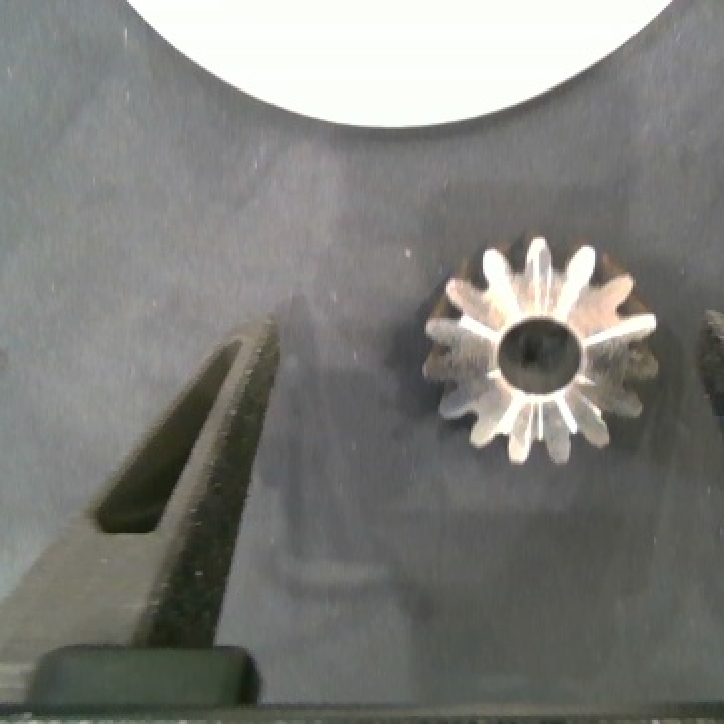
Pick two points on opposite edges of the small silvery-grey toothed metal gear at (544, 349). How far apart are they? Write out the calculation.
True span ≈ 4.0 cm
Edges: (435, 349), (648, 349)
Span in pixels = 648 - 435 = 213 px
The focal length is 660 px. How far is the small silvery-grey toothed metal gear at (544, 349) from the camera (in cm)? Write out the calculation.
Distance from the camera = focal length * true span / span in pixels = 660 * 4.0 / 213 = 12.4 cm
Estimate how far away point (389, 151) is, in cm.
13.4
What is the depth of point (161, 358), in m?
0.15
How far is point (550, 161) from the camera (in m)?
0.13
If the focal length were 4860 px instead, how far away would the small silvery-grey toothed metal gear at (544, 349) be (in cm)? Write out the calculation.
Distance from the camera = focal length * true span / span in pixels = 4860 * 4.0 / 213 = 91.3 cm
